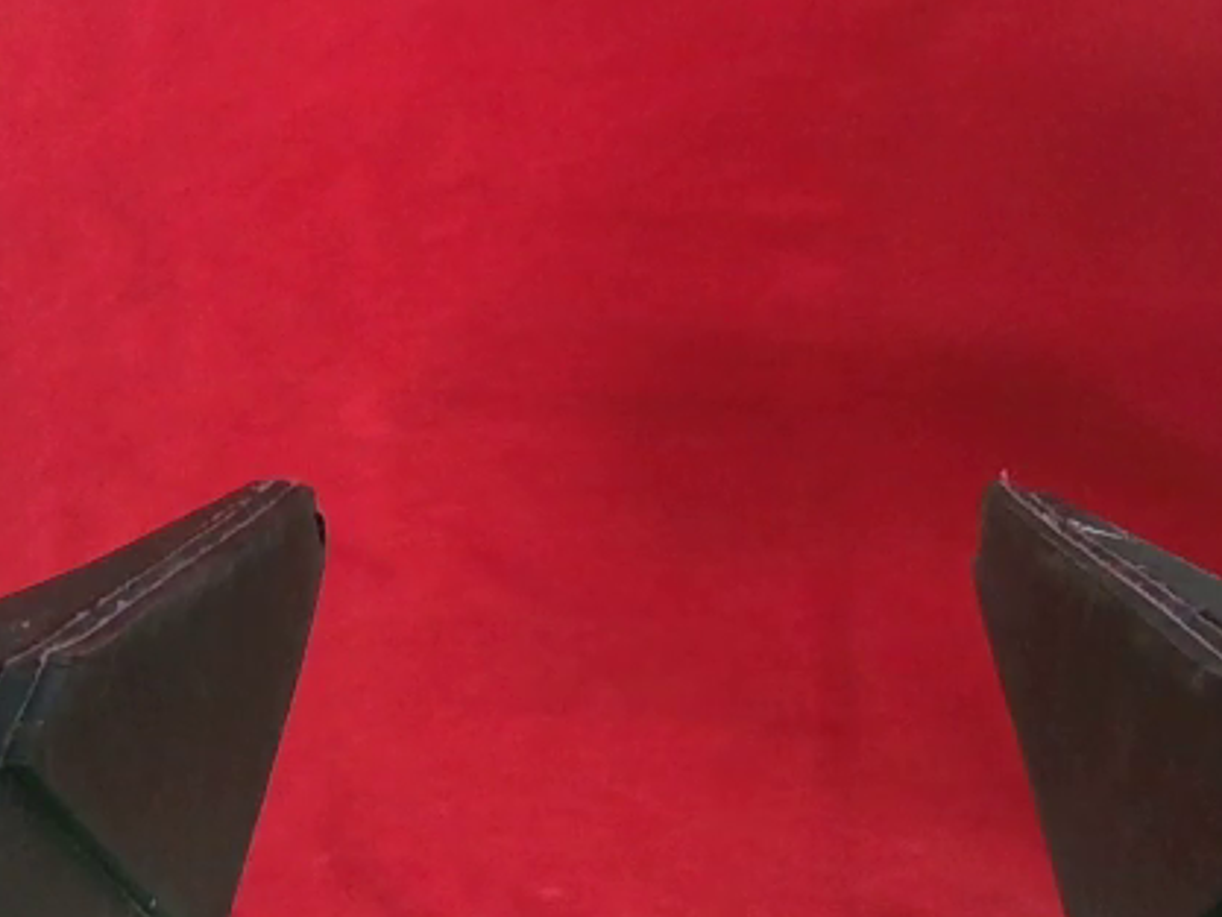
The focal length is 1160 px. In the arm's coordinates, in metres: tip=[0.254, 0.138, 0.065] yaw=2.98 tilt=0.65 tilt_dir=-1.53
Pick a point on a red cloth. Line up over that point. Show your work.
Red cloth: pixel (461, 74)
Going straight down, the gripper lands at: (678, 347)
Offset right in the image ≈ -0.040 m
Offset up in the image ≈ 0.047 m
Image right, in the arm's axes = (cos(yaw), sin(yaw)) = (cos(2.98), sin(2.98)) = (-0.987, 0.161)
Image up, in the arm's axes = (-sin(yaw), cos(yaw)) = (-0.161, -0.987)
Move = offset right × image right + offset up × image up = -0.040 × (-0.987, 0.161) + 0.047 × (-0.161, -0.987) = (0.032, -0.053) m
Target = tip + move = (0.254, 0.138) + (0.032, -0.053) = (0.286, 0.085) m
Distance to move = √(0.032² + (-0.053)²) = 0.062 m
Lined up before the move (within 0.02 m)? 0.062 ≥ 0.02, so no
